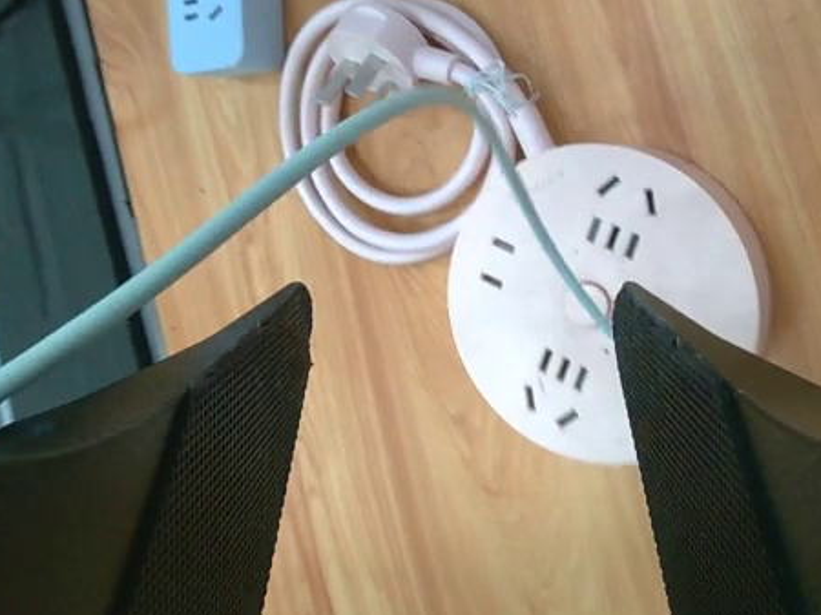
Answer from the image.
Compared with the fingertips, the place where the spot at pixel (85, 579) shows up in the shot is lower.
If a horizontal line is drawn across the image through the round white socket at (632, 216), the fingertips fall below it.
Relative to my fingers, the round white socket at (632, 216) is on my right.
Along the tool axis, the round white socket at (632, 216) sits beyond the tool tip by 5.5cm.
